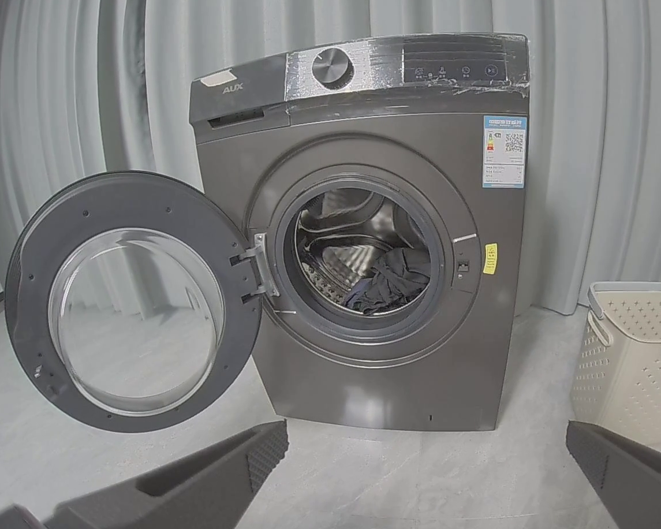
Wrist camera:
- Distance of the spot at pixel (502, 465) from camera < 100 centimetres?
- yes
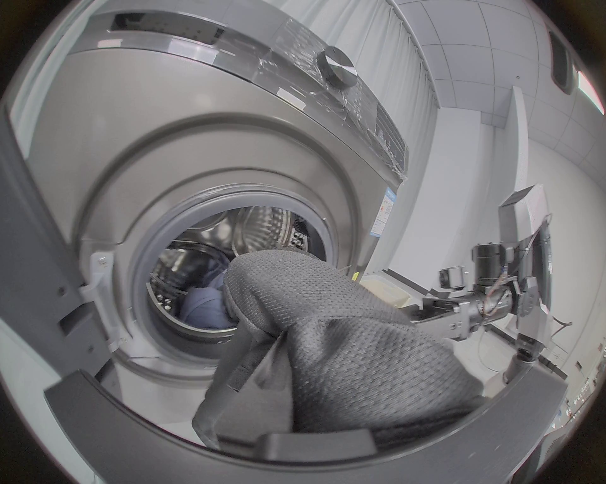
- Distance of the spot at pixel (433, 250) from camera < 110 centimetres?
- no
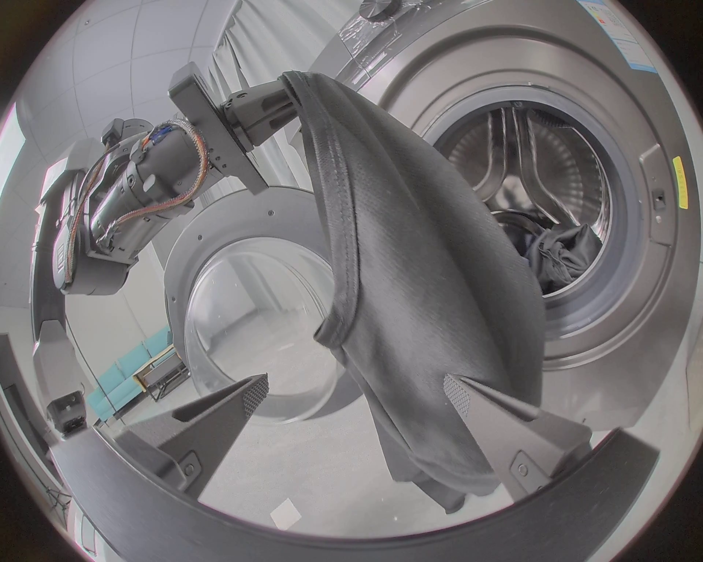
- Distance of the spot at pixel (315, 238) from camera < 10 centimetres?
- no
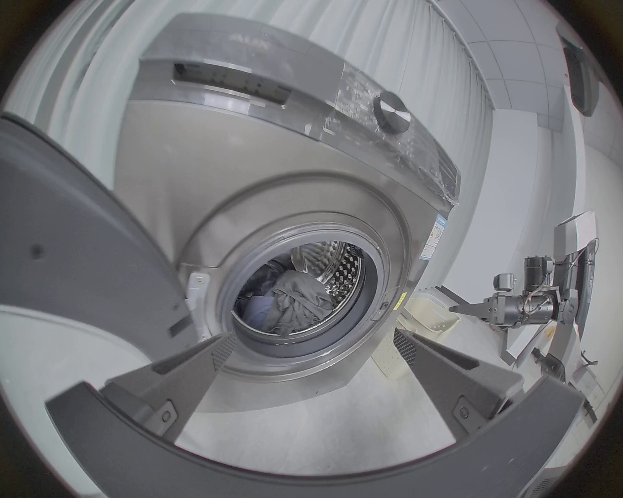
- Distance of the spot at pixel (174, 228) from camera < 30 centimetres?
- yes
